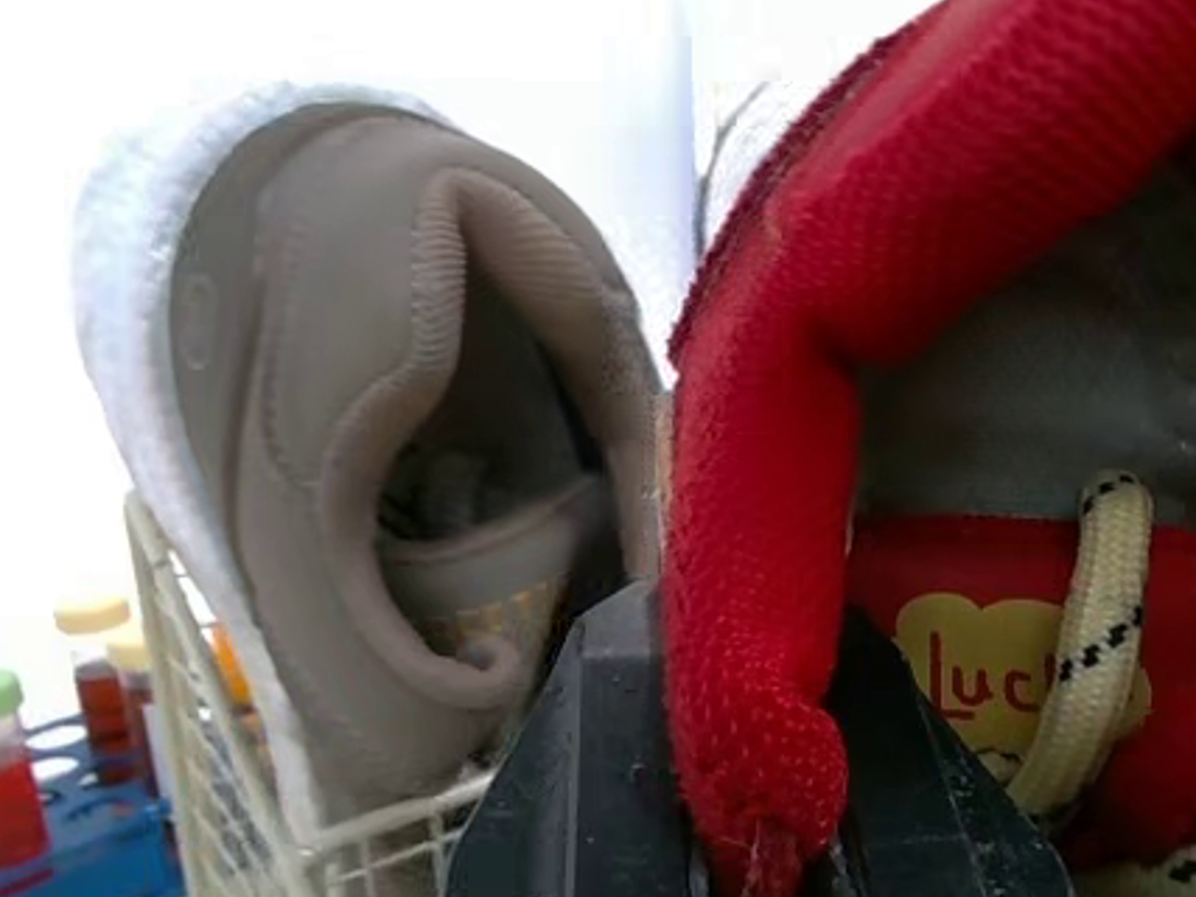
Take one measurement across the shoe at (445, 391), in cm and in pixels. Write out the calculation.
Real span ~ 9.1 cm
Opposite edges: (161, 520), (633, 306)
Apparent span = sqrt((633 - 161)**2 + (520 - 306)**2) = 518 px
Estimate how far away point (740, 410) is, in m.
0.06
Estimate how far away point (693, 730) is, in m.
0.06
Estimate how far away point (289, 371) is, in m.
0.15
